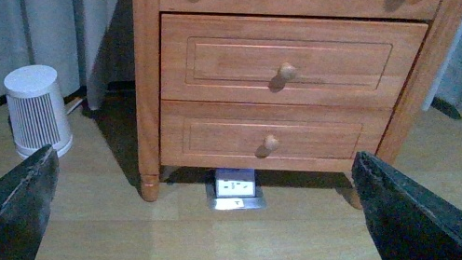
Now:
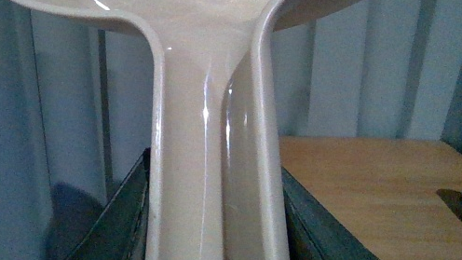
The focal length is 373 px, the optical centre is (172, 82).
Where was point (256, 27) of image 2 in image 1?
out of view
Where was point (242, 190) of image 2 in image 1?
moved
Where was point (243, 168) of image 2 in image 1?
moved
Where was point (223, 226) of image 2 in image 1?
out of view
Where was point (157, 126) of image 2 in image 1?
moved
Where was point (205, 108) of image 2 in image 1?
out of view
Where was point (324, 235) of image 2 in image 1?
on the gripper
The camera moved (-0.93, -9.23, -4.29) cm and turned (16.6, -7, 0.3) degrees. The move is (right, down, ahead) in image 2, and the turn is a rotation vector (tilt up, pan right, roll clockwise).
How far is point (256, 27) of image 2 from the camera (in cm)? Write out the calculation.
Same point in image 1: out of view, so can't triangulate
Depth ≈ 8.6 cm
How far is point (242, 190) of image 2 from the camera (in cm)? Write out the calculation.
Same point in image 1: it moved, so can't triangulate
Depth ≈ 8.2 cm
